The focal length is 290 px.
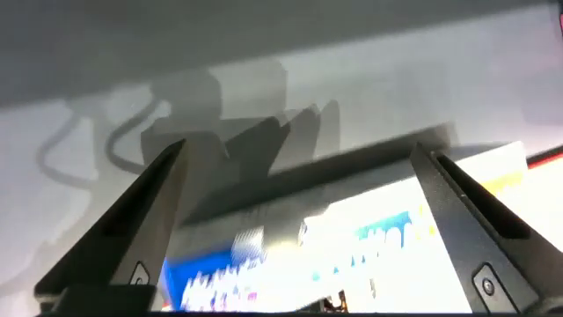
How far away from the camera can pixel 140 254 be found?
3.28 inches

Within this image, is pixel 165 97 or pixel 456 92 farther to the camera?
pixel 456 92

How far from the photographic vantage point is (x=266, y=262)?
0.468 feet

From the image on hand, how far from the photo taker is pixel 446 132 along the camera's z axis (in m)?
0.245

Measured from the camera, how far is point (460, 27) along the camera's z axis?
235 mm

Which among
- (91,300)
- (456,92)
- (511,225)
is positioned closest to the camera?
(91,300)

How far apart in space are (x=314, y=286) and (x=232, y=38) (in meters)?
0.163

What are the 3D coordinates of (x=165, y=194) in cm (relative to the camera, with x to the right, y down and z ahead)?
(-4.1, 1.1, 10.3)

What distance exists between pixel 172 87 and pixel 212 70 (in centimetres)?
2.8

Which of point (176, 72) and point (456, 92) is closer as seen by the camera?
point (176, 72)

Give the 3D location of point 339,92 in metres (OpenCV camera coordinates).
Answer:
(0.044, -0.053, 0.216)

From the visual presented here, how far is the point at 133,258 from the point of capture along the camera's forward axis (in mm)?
79

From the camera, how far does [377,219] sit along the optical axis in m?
0.159

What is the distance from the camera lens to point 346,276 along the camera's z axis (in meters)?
0.153

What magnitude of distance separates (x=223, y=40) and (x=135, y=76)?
0.062m

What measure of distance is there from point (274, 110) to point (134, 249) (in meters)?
0.144

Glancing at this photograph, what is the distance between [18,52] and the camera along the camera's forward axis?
0.549 ft

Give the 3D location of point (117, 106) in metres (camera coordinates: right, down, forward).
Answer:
(-0.101, -0.036, 0.179)

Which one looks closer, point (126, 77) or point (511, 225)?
point (511, 225)

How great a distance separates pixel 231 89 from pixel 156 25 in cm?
6.1

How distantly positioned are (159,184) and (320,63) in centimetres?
15.5

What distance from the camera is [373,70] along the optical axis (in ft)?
0.728

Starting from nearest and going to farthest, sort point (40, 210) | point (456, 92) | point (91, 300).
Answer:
point (91, 300) < point (40, 210) < point (456, 92)
